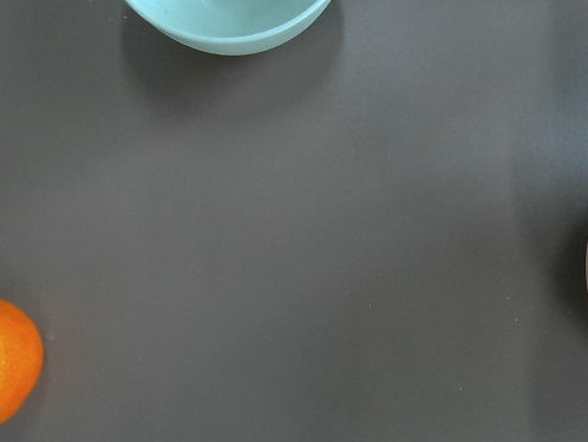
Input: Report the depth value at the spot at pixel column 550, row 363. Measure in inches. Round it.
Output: 12 inches
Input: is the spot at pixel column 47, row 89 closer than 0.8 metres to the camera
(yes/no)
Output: Yes
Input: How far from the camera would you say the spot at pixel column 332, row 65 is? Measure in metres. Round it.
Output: 0.33 metres
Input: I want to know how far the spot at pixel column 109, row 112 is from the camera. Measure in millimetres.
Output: 335 millimetres
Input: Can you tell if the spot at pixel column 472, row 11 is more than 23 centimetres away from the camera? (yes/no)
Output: Yes
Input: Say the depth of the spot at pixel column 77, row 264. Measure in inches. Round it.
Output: 13 inches
